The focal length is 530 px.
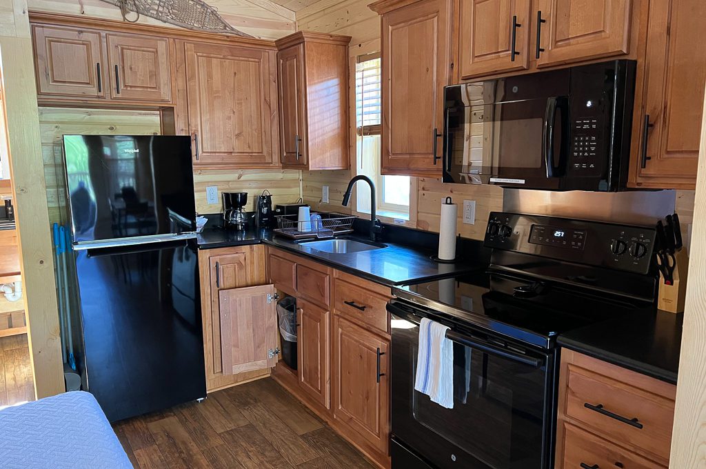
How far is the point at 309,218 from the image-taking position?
3545mm

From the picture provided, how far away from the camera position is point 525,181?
192cm

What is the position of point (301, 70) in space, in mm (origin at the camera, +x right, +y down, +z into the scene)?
(-317, -1010, 3295)

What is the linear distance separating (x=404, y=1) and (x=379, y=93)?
79 centimetres

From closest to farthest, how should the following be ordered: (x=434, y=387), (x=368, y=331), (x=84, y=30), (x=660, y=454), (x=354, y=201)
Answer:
(x=660, y=454), (x=434, y=387), (x=368, y=331), (x=84, y=30), (x=354, y=201)

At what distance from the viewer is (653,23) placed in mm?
1555

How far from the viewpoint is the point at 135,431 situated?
9.53 feet

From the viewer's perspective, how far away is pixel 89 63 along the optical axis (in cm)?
296

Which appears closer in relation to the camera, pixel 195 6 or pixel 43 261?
pixel 43 261

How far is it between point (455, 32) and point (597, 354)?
1415mm

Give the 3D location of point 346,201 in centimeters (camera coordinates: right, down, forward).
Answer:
(-4, -18, 300)

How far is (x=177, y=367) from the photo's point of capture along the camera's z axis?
310cm

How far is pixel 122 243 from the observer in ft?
9.39

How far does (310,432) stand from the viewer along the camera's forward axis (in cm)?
285

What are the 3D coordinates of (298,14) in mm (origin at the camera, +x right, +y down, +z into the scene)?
(-389, -1562, 3787)

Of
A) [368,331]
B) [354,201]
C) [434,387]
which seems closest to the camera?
[434,387]

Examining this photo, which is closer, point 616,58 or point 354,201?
point 616,58

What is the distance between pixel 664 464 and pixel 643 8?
126 centimetres

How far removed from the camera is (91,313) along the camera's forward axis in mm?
2838

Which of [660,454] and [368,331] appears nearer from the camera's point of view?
[660,454]

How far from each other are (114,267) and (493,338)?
81.3 inches

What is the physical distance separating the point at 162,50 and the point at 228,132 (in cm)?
61

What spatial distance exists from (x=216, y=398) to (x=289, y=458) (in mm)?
845
